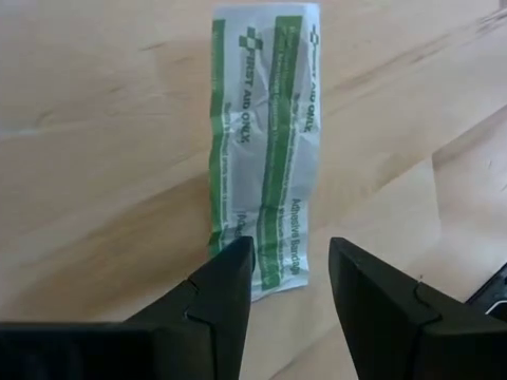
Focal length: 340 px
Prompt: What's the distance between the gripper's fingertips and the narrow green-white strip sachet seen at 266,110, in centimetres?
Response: It measures 4.7 centimetres.

